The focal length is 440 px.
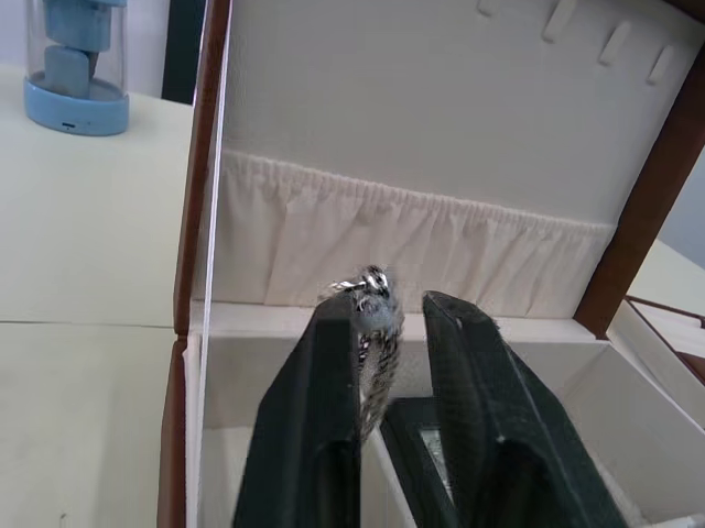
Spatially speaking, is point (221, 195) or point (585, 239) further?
point (585, 239)

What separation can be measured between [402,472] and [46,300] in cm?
18.9

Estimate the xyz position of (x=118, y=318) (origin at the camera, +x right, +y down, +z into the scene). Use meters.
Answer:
(-0.118, 0.028, 0.218)

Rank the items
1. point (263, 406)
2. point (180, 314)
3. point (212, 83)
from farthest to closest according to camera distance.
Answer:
1. point (180, 314)
2. point (212, 83)
3. point (263, 406)

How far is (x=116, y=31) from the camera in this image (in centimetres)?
36.3

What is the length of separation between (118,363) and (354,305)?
0.510 ft

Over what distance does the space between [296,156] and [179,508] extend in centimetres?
11.9

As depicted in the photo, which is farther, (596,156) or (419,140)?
(596,156)

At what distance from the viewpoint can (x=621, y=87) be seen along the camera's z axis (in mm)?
201

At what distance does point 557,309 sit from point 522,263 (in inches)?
1.92

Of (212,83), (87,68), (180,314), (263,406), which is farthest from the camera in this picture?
(87,68)

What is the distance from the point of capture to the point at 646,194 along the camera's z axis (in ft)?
0.742

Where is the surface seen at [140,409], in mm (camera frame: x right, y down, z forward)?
(-89, 62, 181)

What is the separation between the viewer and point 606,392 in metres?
0.231

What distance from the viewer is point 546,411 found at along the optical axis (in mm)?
64

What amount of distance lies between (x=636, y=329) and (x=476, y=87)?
280 mm

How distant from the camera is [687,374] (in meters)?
0.302

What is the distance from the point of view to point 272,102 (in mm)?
154

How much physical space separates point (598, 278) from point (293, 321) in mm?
179

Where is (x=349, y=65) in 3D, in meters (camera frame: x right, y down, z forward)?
(-0.001, -0.071, 0.157)

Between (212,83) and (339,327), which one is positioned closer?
(339,327)

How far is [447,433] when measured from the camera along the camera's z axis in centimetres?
7.8

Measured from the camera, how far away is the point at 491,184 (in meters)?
0.200
